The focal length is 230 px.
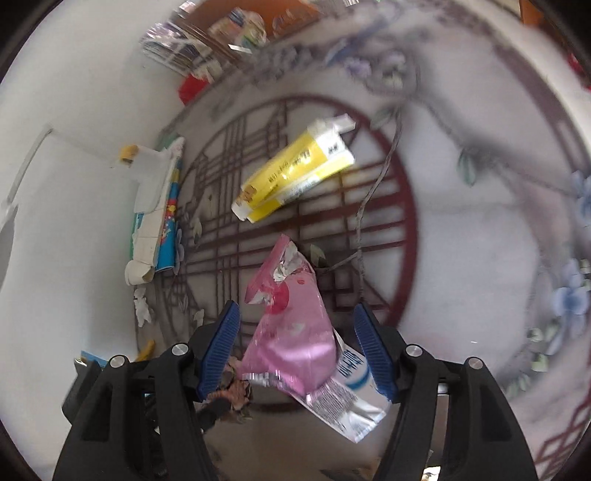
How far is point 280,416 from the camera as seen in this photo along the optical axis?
202mm

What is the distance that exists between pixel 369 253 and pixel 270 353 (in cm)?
11.3

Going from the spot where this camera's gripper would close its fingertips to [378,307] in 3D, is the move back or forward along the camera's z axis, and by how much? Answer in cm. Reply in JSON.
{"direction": "forward", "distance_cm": 4.1}

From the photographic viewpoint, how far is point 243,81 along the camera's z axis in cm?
34.7

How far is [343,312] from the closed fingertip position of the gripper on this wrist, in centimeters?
7.1

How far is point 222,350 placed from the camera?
8.9cm

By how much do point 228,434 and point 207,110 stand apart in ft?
2.00

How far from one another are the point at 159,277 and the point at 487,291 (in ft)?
1.64

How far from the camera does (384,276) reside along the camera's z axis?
0.17 m

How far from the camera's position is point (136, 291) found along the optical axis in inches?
16.60

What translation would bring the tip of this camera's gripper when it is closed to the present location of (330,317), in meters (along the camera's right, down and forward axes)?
(0.029, 0.023, 0.062)

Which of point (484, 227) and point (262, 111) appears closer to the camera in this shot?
point (484, 227)

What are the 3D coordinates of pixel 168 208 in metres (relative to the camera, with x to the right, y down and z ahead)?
(-0.239, -0.077, 0.377)

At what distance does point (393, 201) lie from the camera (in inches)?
6.86

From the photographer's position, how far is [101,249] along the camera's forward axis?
1.456ft

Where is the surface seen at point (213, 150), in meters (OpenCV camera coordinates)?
(-0.143, -0.172, 0.349)

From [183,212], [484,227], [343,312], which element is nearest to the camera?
[484,227]

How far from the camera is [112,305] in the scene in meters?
0.45

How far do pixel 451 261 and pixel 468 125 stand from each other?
126mm

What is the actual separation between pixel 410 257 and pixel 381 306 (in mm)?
45

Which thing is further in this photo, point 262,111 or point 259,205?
point 262,111

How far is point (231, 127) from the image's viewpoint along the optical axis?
330mm

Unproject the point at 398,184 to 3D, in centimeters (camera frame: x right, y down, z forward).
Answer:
(8.7, -5.5, 17.3)

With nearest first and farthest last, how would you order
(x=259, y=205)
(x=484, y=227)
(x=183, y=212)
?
(x=484, y=227) < (x=259, y=205) < (x=183, y=212)

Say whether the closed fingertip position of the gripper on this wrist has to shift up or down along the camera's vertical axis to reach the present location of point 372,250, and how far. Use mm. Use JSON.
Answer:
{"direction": "up", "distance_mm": 36}

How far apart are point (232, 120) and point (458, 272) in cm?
38.4

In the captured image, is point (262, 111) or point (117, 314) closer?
point (262, 111)
